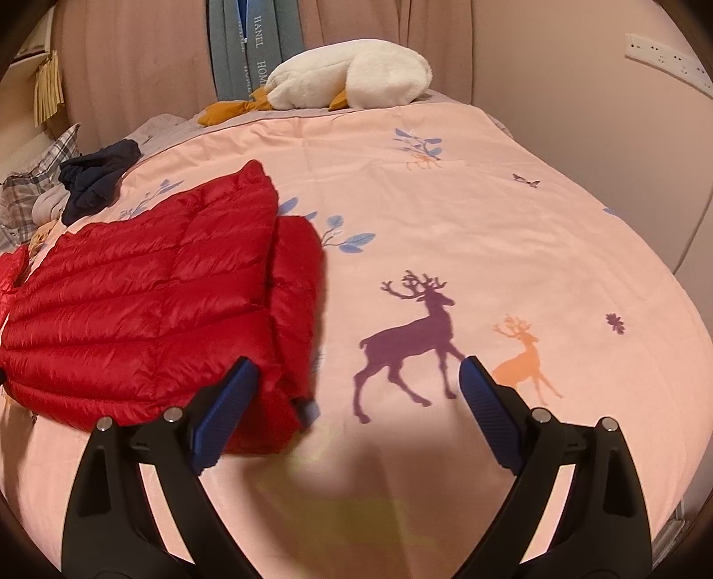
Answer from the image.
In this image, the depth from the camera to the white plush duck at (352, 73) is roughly 0.539 metres.
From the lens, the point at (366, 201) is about 0.326 metres away.
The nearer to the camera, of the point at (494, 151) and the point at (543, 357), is the point at (543, 357).
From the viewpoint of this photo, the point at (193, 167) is 0.537 metres away.
